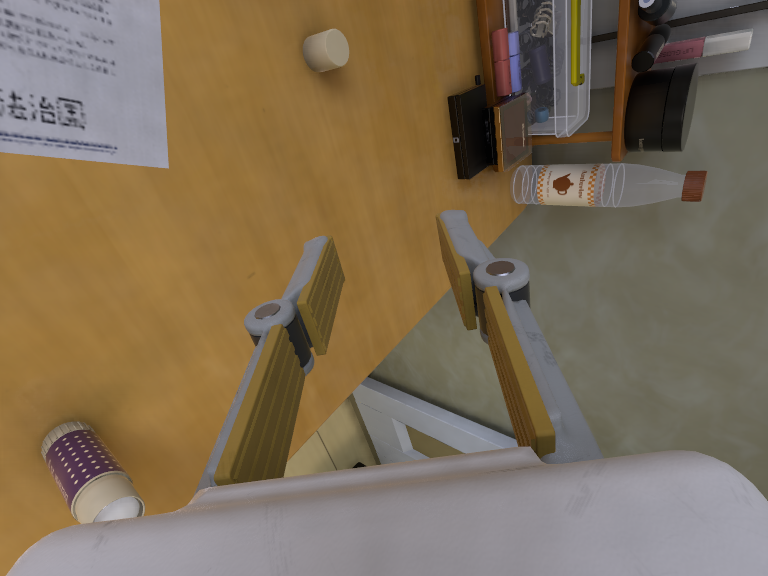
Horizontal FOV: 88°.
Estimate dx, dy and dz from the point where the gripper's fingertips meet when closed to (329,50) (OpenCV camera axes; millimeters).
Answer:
(-42, -165, 122)

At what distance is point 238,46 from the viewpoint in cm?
26.9

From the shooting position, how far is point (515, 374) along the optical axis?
3.42 inches

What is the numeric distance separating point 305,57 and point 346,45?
3.3 centimetres

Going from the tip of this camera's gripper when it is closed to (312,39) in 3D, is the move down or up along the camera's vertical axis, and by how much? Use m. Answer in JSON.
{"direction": "up", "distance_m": 0.177}

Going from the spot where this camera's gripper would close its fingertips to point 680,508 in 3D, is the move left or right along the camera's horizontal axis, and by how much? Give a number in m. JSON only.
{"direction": "right", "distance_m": 0.029}

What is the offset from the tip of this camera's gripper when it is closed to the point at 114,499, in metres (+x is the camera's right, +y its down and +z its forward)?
(-0.121, 0.103, 0.004)

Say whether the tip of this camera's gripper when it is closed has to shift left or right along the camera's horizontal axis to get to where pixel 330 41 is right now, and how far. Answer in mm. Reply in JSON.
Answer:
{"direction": "left", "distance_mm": 41}

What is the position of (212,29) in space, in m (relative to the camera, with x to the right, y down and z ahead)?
(-0.109, -0.165, 0.255)

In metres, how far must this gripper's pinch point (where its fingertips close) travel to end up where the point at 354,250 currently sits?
0.219

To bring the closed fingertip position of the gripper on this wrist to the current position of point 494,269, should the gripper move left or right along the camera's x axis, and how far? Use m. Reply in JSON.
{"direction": "right", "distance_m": 0.032}

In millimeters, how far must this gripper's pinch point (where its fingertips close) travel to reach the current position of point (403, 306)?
296

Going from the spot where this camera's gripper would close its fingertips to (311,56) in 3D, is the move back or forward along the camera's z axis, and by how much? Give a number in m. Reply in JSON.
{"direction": "forward", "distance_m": 0.131}

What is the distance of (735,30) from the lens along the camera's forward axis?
457 millimetres

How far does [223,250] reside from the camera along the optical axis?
0.286 m

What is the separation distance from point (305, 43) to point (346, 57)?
0.106ft

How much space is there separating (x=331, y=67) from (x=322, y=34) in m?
0.022

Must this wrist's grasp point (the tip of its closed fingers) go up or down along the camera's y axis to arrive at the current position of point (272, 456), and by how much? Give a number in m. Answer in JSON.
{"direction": "down", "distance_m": 0.052}

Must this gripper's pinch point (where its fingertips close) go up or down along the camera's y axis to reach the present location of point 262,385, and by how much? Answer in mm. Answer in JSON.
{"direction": "down", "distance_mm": 35}

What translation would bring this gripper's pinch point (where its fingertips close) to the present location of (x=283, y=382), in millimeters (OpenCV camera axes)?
(-31, 37, -56)
